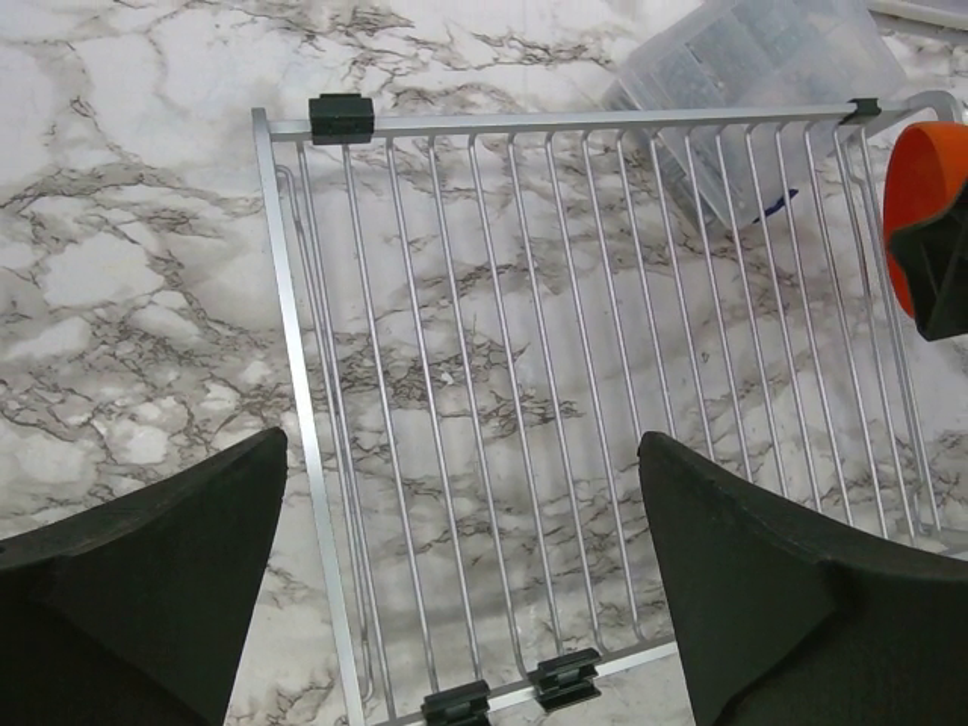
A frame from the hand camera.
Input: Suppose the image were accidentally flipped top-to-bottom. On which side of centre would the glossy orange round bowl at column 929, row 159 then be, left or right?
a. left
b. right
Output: b. right
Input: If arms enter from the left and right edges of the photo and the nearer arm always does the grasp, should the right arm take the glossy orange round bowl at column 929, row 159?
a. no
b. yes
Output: b. yes
